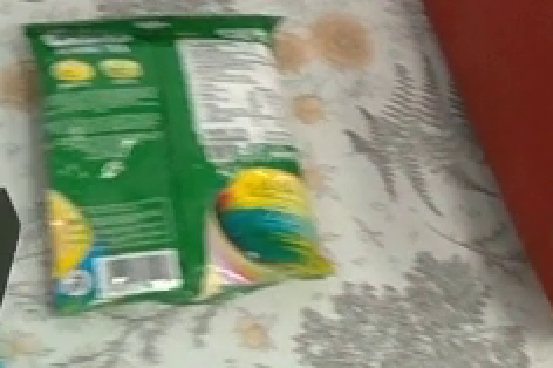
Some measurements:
Considering only horizontal position, should the green packet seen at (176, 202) be moved right or left to be centred in the frame?
Options: left | right
-> right
Does the green packet measure more than 6cm in width?
Options: No | Yes
-> Yes
